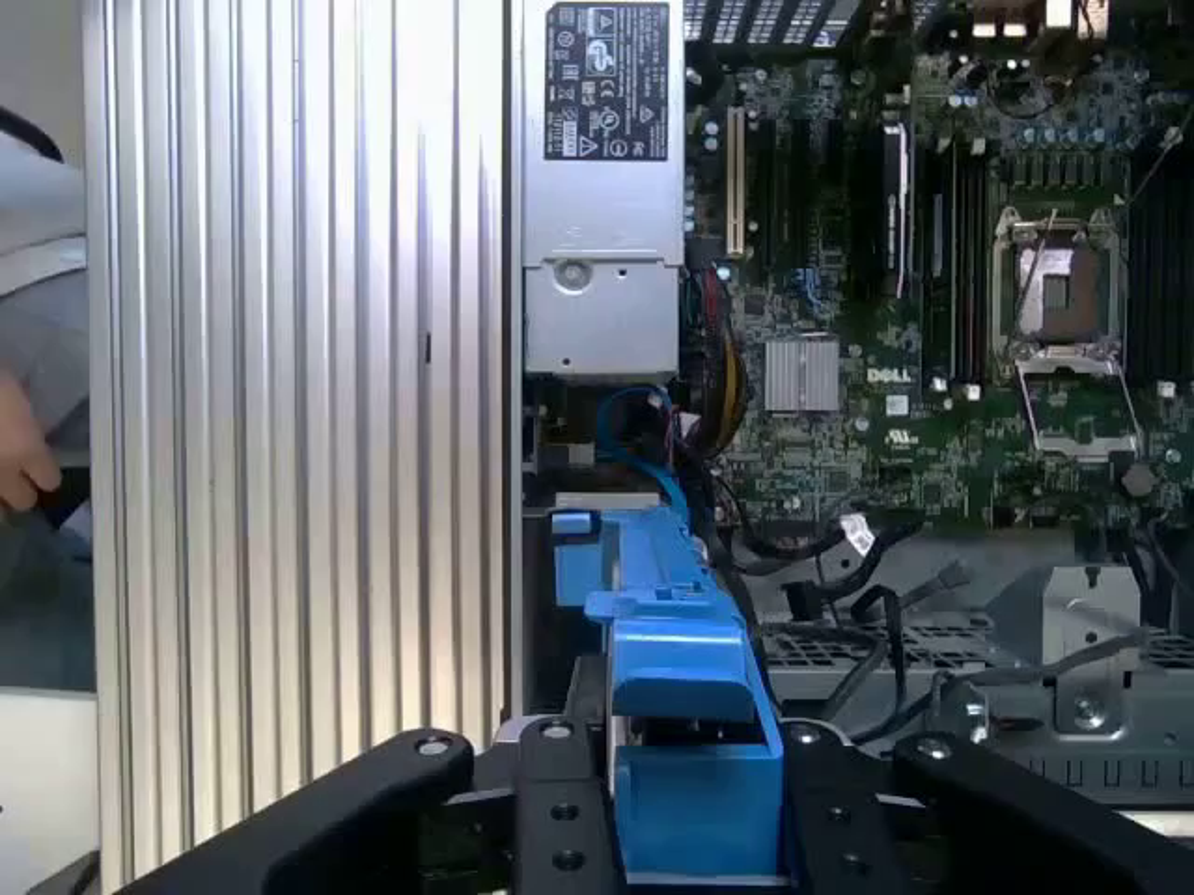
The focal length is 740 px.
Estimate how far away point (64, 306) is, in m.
0.62
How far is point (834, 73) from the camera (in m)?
0.43
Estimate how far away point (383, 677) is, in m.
0.48
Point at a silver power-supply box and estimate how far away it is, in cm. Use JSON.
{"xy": [603, 66], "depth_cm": 29.8}
